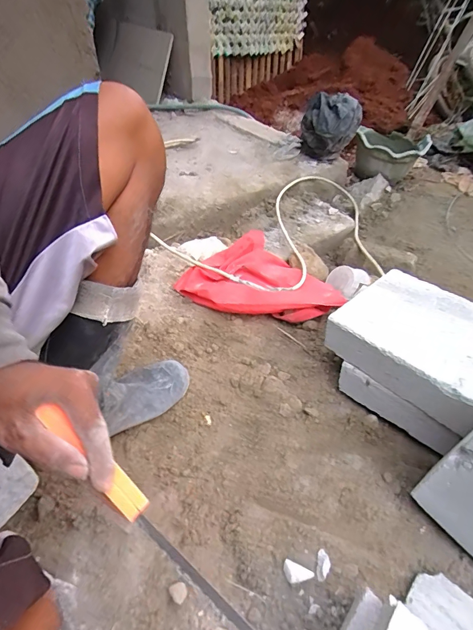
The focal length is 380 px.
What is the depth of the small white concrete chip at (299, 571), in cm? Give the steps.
Edges: (283, 562), (313, 577)
Actual size ≈ 4.2 cm
Size in pixels = √((313 − 283)² + (577 − 562)²) = 34 px
Distance from the camera = focal length × actual size / size in pixels = 380 × 4.2 / 34 = 46.9 cm
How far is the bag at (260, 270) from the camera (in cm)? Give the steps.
Edges: (173, 289), (337, 290)
Actual size ≈ 37.6 cm
Size in pixels = √((337 − 173)² + (290 − 289)²) = 164 px
Distance from the camera = focal length × actual size / size in pixels = 380 × 37.6 / 164 = 87.1 cm
